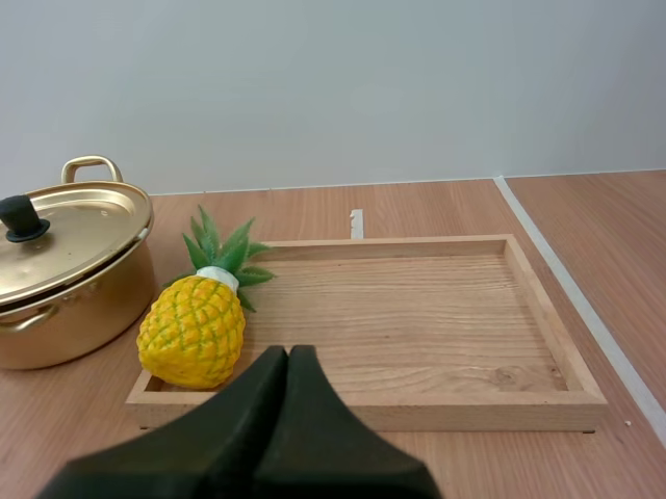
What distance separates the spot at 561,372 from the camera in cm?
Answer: 23.9
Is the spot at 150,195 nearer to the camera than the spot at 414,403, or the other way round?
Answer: spot at 414,403
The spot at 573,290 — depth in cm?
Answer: 30.8
